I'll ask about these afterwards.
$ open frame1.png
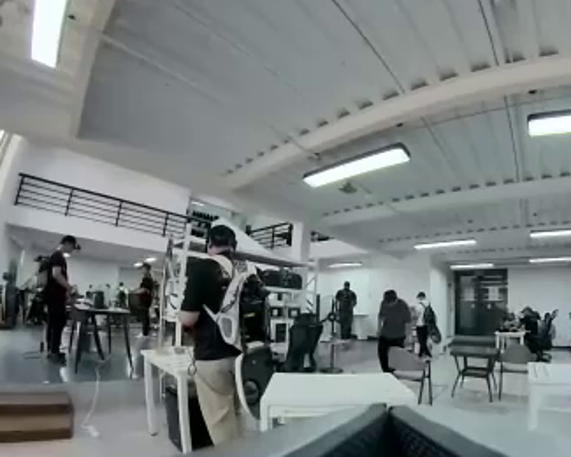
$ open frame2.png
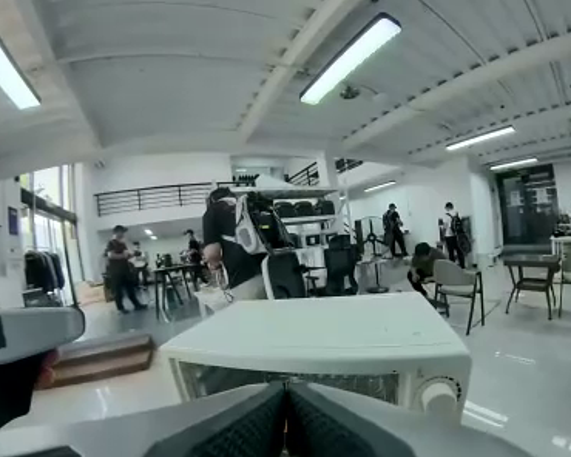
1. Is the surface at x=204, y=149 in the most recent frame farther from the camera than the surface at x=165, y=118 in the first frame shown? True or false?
True
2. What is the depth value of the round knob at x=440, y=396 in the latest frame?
0.17 metres
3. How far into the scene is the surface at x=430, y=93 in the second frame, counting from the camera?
2.68 metres
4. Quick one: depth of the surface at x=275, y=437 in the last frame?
0.08 metres
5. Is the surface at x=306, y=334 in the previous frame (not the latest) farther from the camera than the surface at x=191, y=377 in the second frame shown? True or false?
True
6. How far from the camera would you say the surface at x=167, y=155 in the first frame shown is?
3.41 metres
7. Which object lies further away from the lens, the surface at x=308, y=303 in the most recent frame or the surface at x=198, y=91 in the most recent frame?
The surface at x=198, y=91 in the most recent frame
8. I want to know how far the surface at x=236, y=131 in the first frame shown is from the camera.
2.85 metres
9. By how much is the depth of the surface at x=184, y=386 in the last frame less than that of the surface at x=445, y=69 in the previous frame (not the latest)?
1.28 metres
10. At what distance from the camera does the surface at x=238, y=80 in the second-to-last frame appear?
2.15 metres
